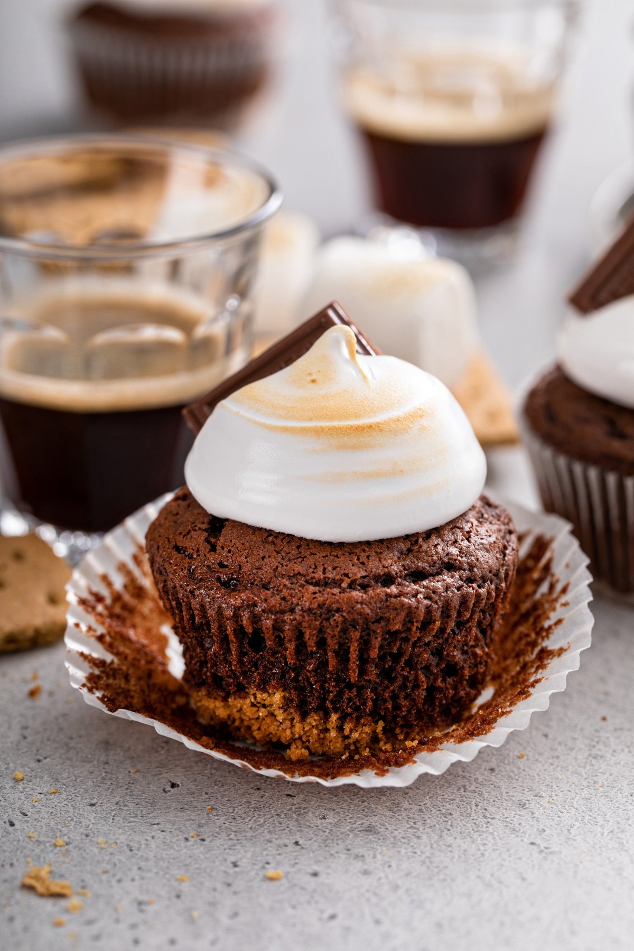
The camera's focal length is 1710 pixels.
Query: Compared to 10cm, is the white frosting swirl at pixel x=339, y=449 wider?
Result: No.
Query: Guess the length of the chocolate square garnish at pixel x=278, y=361.
Result: 3.7cm.
Query: Find which of the white frosting swirl at pixel x=339, y=449 and the graham cracker piece at pixel x=487, y=401 lies farther from the camera.
Result: The graham cracker piece.
Query: Estimate the actual length of the white paper cupcake liner at pixel x=427, y=762.
Result: 10.1cm.
